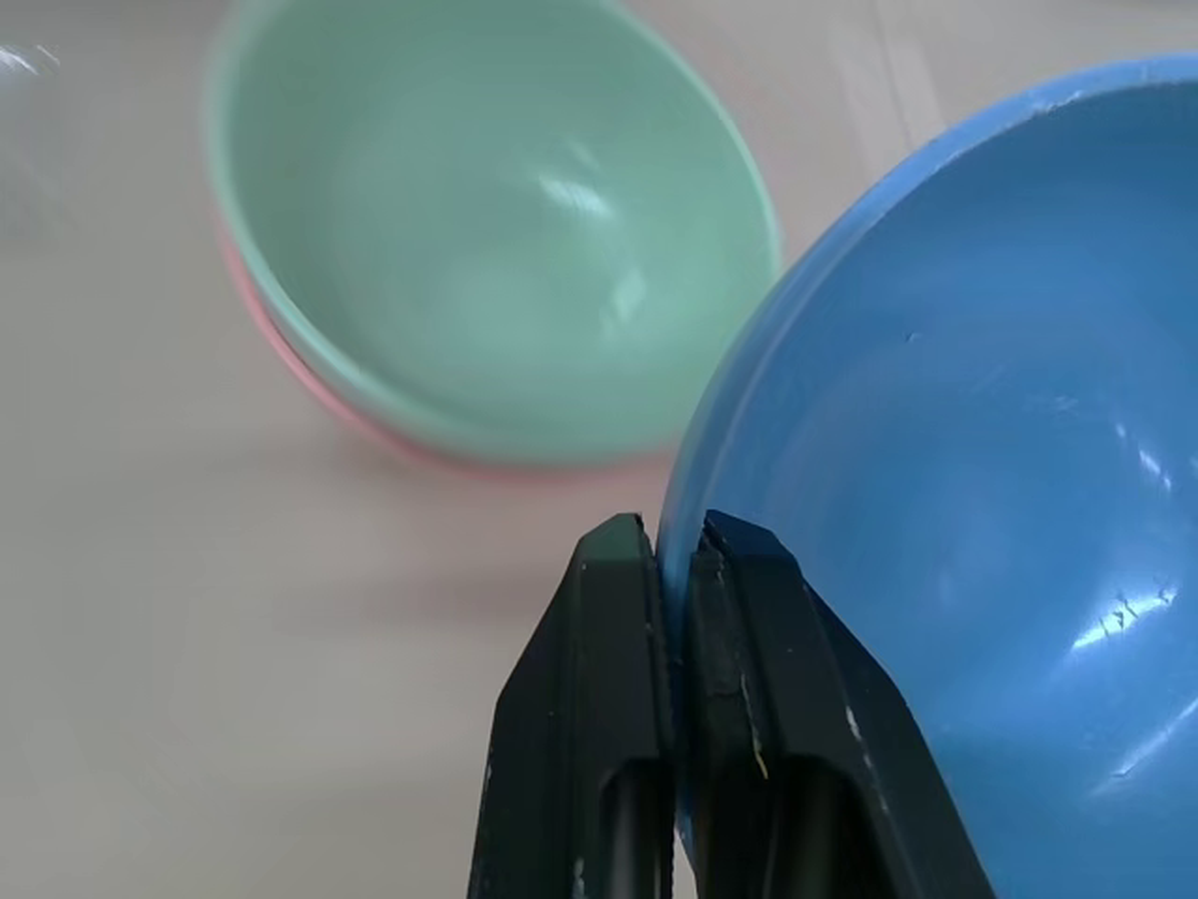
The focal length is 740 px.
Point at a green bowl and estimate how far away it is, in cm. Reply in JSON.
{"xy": [496, 214], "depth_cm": 21.7}
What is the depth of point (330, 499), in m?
0.210
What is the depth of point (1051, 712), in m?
0.137
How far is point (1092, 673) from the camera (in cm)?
13.8
